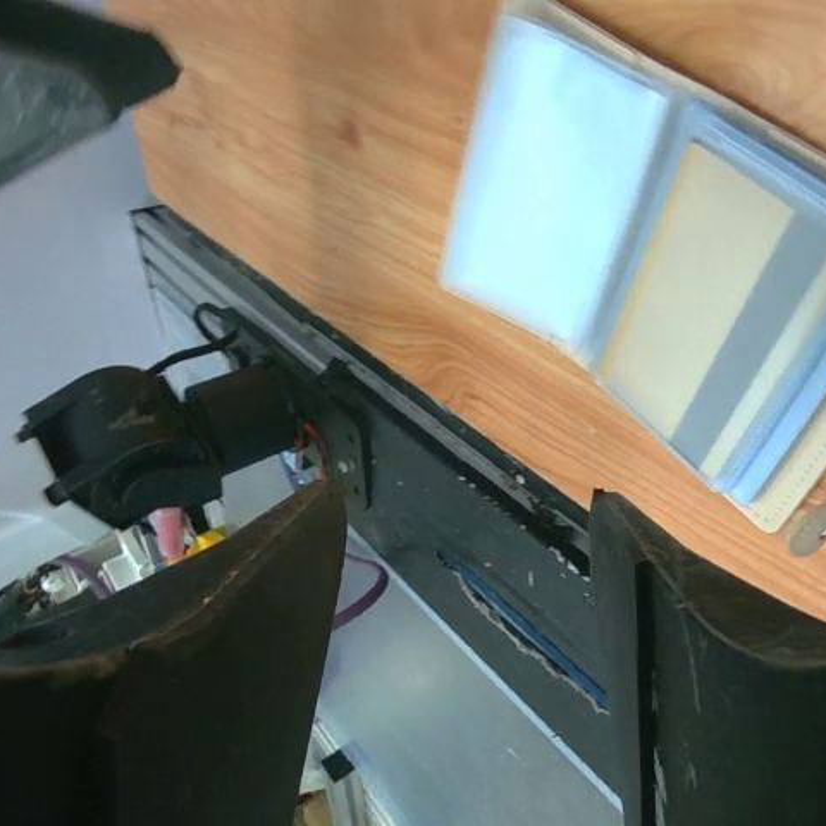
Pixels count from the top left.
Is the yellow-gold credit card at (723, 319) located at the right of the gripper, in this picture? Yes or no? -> Yes.
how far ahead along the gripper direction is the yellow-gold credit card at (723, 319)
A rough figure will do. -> 3 inches.
